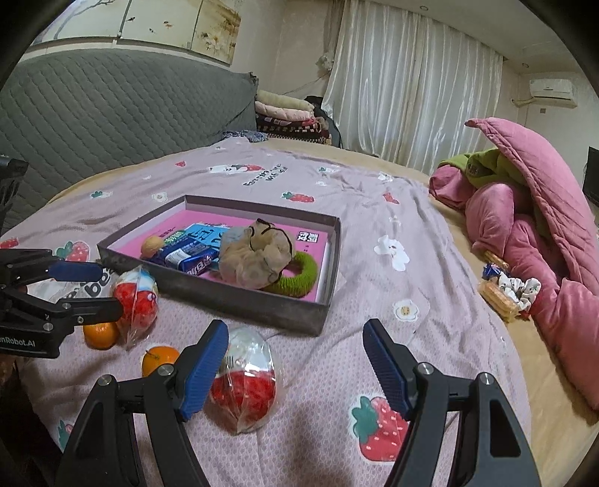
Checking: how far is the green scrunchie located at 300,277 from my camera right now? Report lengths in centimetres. 23.1cm
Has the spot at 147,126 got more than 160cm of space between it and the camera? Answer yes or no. no
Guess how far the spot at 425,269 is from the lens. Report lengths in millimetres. 335mm
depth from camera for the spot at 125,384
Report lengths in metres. 0.060m
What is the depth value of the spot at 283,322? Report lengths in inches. 8.1in
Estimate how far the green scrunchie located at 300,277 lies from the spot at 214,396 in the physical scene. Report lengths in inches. 5.6in
